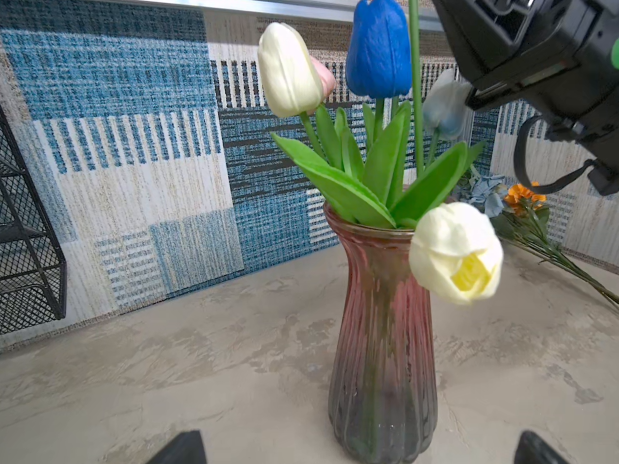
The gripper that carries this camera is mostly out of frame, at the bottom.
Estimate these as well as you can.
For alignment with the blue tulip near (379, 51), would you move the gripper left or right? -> right
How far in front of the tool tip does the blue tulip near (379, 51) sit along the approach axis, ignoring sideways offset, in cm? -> 12.1cm
